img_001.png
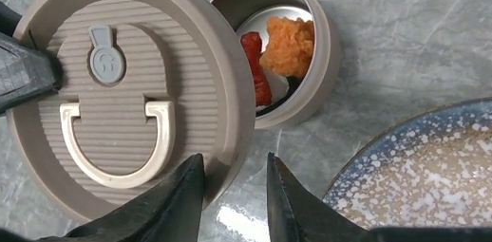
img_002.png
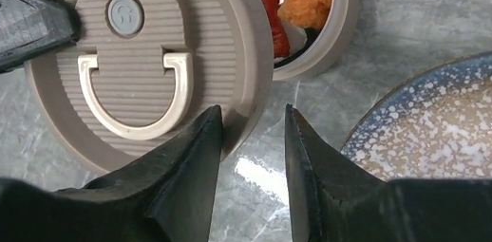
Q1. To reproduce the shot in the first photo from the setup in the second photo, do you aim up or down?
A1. up

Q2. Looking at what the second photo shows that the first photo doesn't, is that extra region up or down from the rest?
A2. down

